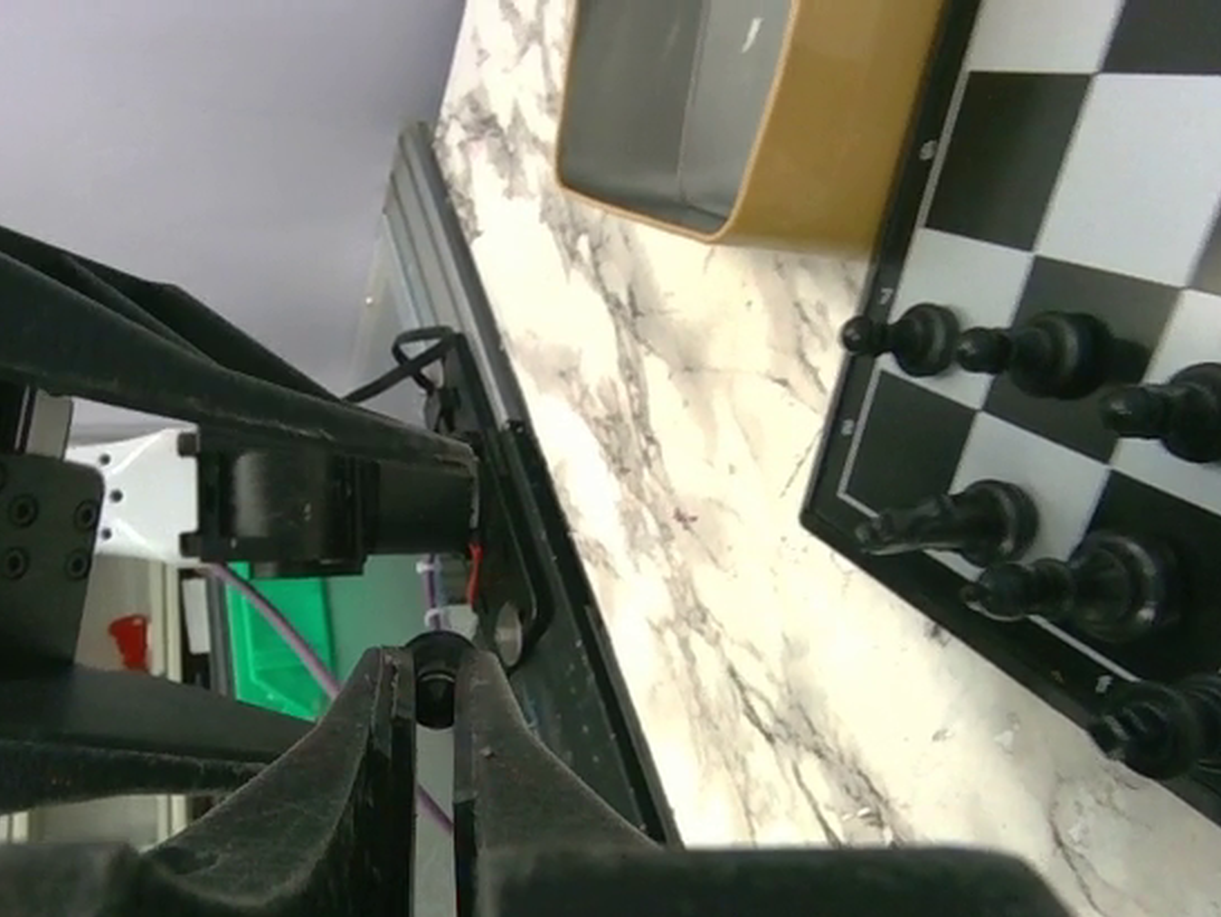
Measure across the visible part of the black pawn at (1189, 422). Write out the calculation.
Actual span ≈ 1.4 cm
Edges: (1176, 375), (1201, 461)
Span in pixels = √((1201 - 1176)² + (461 - 375)²) = 90 px
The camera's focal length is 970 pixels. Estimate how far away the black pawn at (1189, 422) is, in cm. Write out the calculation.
Distance = focal length × actual span / span in pixels = 970 × 1.4 / 90 = 15.1 cm
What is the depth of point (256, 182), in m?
0.664
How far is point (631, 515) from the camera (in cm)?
37.5
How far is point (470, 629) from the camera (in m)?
0.550
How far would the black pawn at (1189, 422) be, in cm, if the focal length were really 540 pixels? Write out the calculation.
Distance = focal length × actual span / span in pixels = 540 × 1.4 / 90 = 8.4 cm
